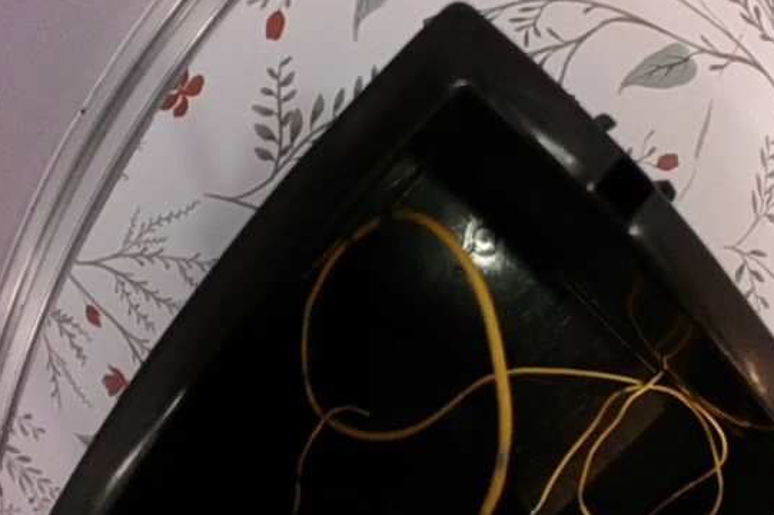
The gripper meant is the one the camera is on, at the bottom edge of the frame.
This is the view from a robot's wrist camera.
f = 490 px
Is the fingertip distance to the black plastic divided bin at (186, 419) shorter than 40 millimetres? No
